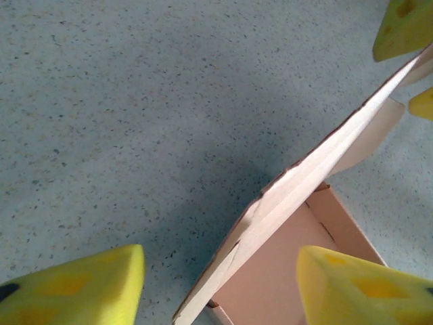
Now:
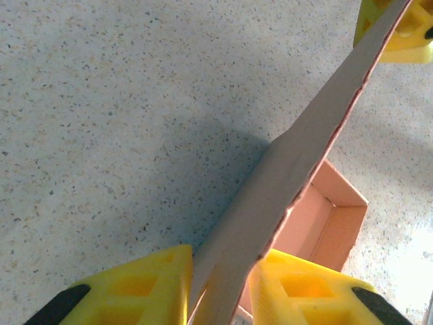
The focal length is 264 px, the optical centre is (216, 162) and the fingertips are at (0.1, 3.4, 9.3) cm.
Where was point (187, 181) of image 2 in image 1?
[217, 216]
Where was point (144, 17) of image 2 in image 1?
[200, 62]
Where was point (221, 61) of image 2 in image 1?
[262, 109]
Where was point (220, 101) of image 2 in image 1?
[257, 145]
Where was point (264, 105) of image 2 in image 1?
[296, 155]
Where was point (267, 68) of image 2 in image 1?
[303, 120]
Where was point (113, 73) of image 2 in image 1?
[166, 107]
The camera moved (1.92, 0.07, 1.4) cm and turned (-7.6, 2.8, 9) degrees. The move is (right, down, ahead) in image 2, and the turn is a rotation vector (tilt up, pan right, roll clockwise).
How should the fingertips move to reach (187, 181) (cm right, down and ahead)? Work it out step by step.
In image 1: (217, 216)
Lens distortion: small
With the camera's turn undone = (217, 216) rotated by (7.6, -2.8, -9) degrees = (210, 181)
Parallax in x = 210 - 187 = 23 px
Pixels from centre = 210 - 216 = -6 px
Depth = (focal length * move right - pixels from centre * move ahead) / parallax = (264 * 1.92 - (-6) * 1.4) / 23 = (506.88 - (-8.4)) / 23 = 515.28 / 23 = 22.4 cm
Right of the camera = (x - centre x) * depth / focal length = (187 - 216) * 22.4 / 264 = -2.5 cm
Down from the camera = (y - centre y) * depth / focal length = (181 - 162) * 22.4 / 264 = 1.6 cm
Offset = (right, down, depth) - fingertips = (-2.5, 1.6, 22.4) - (0.1, 3.4, 9.3) = (-2.6, -1.8, 13.1) cm
Between the fingers? no
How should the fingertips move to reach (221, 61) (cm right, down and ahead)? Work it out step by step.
In image 1: (262, 109)
Lens distortion: small
With the camera's turn undone = (262, 109) rotated by (7.6, -2.8, -9) degrees = (238, 66)
Parallax in x = 238 - 221 = 17 px
Pixels from centre = 238 - 216 = 22 px
Depth = (focal length * move right - pixels from centre * move ahead) / parallax = (264 * 1.92 - 22 * 1.4) / 17 = (506.88 - 30.8) / 17 = 476.08 / 17 = 28.0 cm
Right of the camera = (x - centre x) * depth / focal length = (221 - 216) * 28.0 / 264 = 0.5 cm
Down from the camera = (y - centre y) * depth / focal length = (61 - 162) * 28.0 / 264 = -10.7 cm
Offset = (right, down, depth) - fingertips = (0.5, -10.7, 28.0) - (0.1, 3.4, 9.3) = (0.4, -14.1, 18.7) cm
Between the fingers? no
